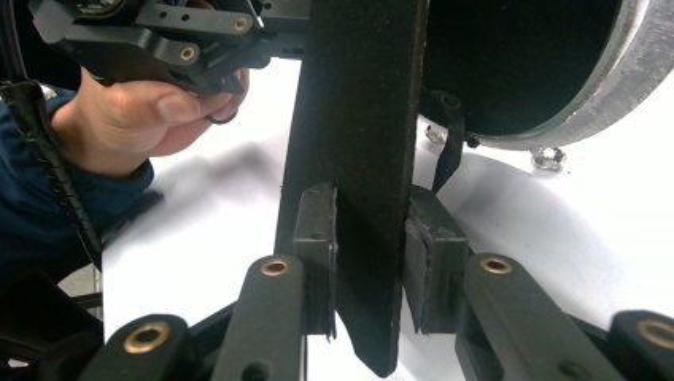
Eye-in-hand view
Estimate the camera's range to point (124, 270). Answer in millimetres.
239 mm
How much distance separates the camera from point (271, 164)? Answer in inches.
9.6 in
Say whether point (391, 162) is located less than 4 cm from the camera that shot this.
no
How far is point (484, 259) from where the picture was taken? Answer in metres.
0.066 m
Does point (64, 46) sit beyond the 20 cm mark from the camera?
no
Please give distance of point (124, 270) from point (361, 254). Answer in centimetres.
21.9 cm
